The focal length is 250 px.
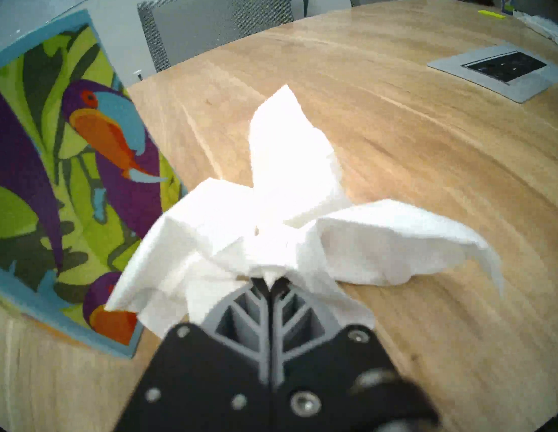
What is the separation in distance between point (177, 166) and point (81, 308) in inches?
6.07

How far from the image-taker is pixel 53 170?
75mm

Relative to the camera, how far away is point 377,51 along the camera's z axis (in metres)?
0.316

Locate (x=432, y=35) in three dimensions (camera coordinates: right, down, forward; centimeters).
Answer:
(25.3, -29.7, 34.5)

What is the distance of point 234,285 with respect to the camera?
0.111 metres

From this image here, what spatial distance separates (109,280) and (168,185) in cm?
6.6

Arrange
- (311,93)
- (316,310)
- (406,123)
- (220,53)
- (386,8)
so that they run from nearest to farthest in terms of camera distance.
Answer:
1. (316,310)
2. (406,123)
3. (311,93)
4. (220,53)
5. (386,8)

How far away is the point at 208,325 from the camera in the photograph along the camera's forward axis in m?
0.076

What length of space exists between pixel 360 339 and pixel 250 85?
322 mm

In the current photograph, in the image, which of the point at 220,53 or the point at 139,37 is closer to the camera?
the point at 220,53

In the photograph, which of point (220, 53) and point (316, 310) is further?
point (220, 53)

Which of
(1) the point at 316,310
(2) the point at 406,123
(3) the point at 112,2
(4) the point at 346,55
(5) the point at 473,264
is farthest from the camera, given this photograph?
(3) the point at 112,2

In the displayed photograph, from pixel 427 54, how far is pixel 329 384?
0.386 metres

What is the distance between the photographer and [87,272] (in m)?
0.088

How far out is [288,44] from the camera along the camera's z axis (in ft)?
1.398

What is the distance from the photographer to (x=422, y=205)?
133 millimetres

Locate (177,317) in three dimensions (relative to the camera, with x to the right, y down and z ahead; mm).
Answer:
(-49, 49, 113)

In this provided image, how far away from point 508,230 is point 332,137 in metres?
0.132

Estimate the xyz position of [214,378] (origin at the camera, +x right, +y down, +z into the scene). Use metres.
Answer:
(-0.015, 0.040, 0.056)

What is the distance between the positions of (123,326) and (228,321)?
0.060m

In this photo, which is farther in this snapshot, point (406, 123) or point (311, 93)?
point (311, 93)

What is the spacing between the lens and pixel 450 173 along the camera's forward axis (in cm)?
14.4

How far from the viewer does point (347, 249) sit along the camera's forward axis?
103mm
